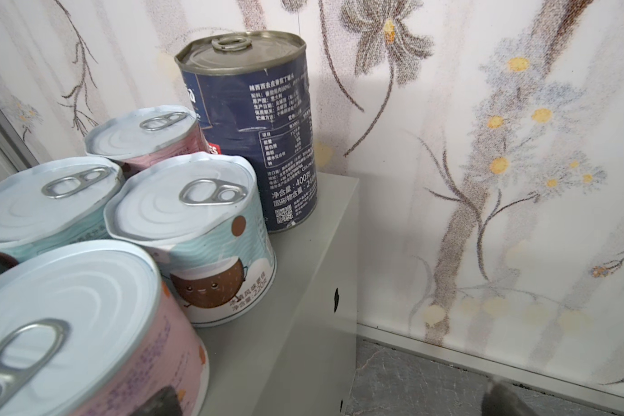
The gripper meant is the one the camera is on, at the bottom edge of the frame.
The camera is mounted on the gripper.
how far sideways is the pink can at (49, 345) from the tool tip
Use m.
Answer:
That's 0.093 metres left.
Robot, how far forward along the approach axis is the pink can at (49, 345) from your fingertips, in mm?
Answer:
Close to 15 millimetres.
